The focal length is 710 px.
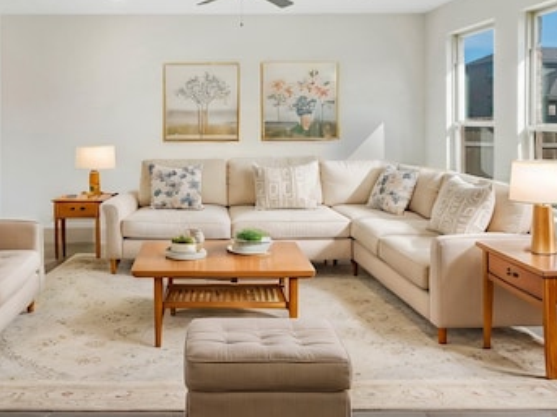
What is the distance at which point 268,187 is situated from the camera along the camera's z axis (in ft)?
21.7

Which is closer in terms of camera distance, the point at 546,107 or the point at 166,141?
the point at 546,107

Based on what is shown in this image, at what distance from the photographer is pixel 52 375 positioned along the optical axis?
3.40 metres

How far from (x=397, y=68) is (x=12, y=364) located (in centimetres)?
569

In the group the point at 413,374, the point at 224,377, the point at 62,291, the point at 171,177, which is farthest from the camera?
the point at 171,177

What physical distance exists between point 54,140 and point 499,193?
4857mm

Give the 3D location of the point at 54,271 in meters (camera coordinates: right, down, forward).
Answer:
(-1.92, 0.54, 5.91)

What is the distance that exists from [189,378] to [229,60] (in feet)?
18.9

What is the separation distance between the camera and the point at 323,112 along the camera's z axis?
7939 millimetres

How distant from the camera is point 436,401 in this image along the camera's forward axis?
322 cm

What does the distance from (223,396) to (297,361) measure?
292 millimetres

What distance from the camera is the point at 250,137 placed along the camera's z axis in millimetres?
7892

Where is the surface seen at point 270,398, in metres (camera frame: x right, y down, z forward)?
(-0.03, 0.67, 2.50)

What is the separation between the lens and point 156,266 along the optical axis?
420 centimetres

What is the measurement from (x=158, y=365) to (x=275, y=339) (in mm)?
1158

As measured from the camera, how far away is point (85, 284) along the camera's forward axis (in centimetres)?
542

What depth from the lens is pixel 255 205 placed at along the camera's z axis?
6.80m

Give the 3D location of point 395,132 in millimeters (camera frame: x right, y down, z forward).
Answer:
(1282, -847, 8060)

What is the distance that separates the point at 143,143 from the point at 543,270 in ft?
17.1

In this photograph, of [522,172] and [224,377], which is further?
[522,172]

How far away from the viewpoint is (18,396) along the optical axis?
10.2 ft

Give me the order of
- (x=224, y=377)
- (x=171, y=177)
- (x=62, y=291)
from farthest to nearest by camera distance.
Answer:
(x=171, y=177), (x=62, y=291), (x=224, y=377)

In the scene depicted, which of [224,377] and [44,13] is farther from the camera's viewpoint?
[44,13]
